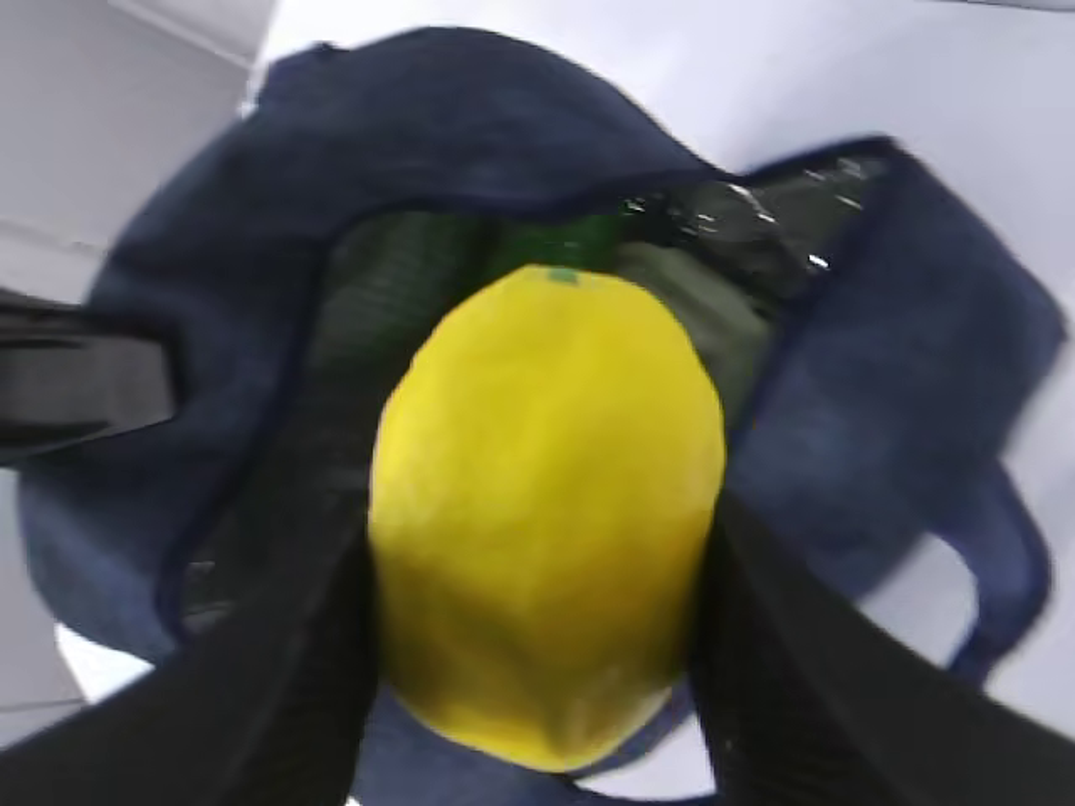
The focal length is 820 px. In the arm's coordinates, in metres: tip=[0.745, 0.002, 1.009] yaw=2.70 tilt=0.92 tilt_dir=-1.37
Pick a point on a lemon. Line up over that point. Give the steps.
Lemon: pixel (548, 506)
Spot straight below the gripper: (913, 571)
Gap right in the image ~ 0.020 m (measured in the arm's xy plane; from this camera angle, the point appears left of the landing spot)
Gap up in the image ~ 0.002 m
Image right, in the arm's axes = (cos(yaw), sin(yaw)) = (cos(2.70), sin(2.70)) = (-0.904, 0.427)
Image up, in the arm's axes = (-sin(yaw), cos(yaw)) = (-0.427, -0.904)
Move = gap right * image right + gap up * image up = 0.020 * (-0.904, 0.427) + 0.002 * (-0.427, -0.904) = (-0.019, 0.007) m
New position = tip + move = (0.745, 0.002) + (-0.019, 0.007) = (0.726, 0.009) m
Distance to move = sqrt((-0.019)**2 + 0.007**2) = 0.02025 m
Already lined up (within 0.02 m)? 0.02025 >= 0.02, so no
